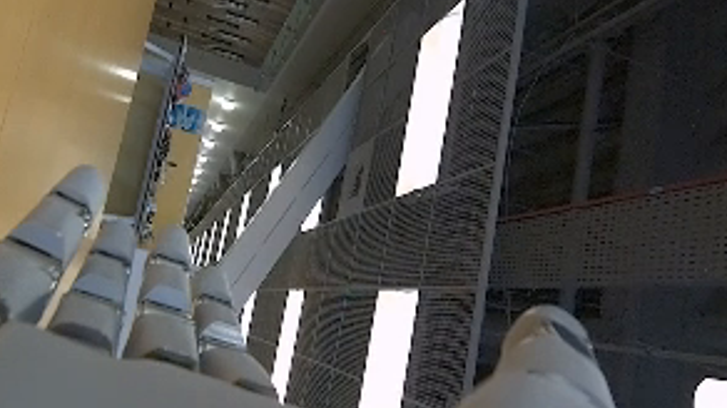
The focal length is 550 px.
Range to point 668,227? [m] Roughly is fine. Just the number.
2.42
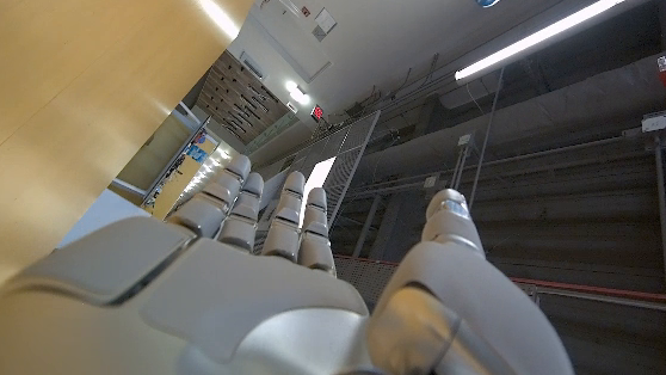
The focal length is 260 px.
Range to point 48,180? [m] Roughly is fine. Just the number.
0.72
